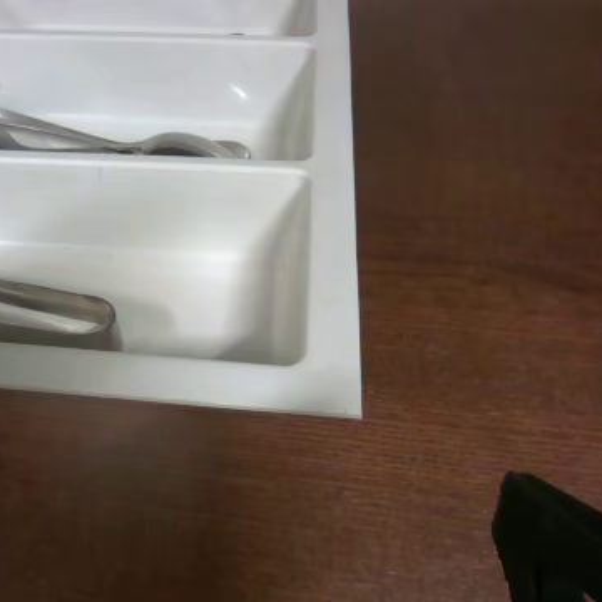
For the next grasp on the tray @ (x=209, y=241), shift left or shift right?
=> left
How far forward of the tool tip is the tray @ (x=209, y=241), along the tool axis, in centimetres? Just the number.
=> 17.1
